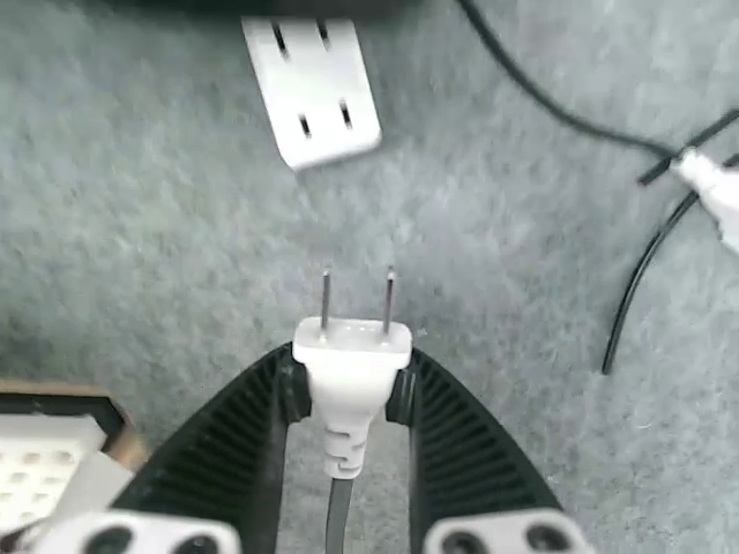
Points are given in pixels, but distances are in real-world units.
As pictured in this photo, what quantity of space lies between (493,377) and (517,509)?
0.13m

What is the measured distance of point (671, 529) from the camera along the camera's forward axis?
0.822 feet

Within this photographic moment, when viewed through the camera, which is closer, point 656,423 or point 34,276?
point 34,276

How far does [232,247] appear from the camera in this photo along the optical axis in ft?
0.58

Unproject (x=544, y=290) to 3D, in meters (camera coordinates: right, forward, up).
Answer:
(0.063, 0.199, -0.005)

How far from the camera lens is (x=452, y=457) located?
90mm

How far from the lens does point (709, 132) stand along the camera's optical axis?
0.613 feet

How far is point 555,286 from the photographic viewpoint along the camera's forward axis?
0.20 metres

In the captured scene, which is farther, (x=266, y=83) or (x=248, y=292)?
(x=248, y=292)

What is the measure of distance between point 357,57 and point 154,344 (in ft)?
0.39

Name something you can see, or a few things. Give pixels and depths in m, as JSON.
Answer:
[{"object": "plug", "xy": [349, 361], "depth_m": 0.110}]

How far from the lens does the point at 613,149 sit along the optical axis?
0.608 feet

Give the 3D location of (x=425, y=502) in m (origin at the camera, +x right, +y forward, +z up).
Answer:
(0.007, 0.081, -0.035)

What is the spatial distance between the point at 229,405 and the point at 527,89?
5.44 inches

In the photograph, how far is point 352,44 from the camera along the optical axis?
14.5 centimetres

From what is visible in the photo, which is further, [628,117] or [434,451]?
[628,117]

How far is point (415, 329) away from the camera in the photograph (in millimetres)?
196
